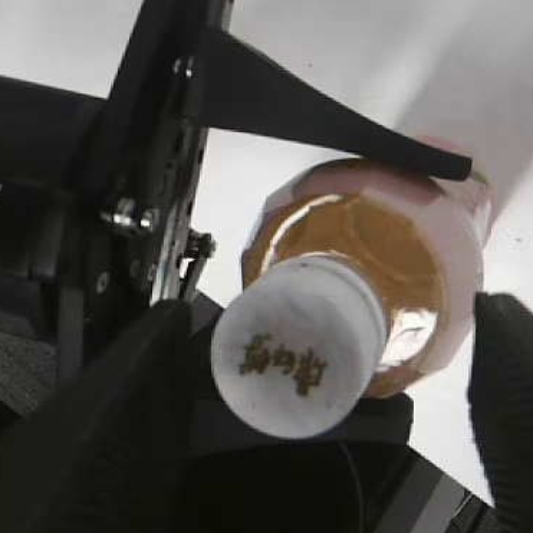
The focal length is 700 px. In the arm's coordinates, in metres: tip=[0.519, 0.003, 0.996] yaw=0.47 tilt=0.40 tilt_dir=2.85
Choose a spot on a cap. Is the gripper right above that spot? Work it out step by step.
Cap: pixel (298, 344)
Spot straight below the gripper: (334, 347)
Error right in the image ≈ -0.006 m
Error up in the image ≈ 0.001 m
Image right, in the arm's axes = (cos(yaw), sin(yaw)) = (cos(0.47), sin(0.47)) = (0.892, 0.453)
Image up, in the arm's axes = (-sin(yaw), cos(yaw)) = (-0.453, 0.892)
Move = error right × image right + error up × image up = -0.006 × (0.892, 0.453) + 0.001 × (-0.453, 0.892) = (-0.006, -0.002) m
Goal = tip + move = (0.519, 0.003) + (-0.006, -0.002) = (0.513, 0.001) m
Length of the move = √((-0.006)² + (-0.002)²) = 0.006 m
Lined up (within 0.02 m)? 0.006 < 0.02, so yes
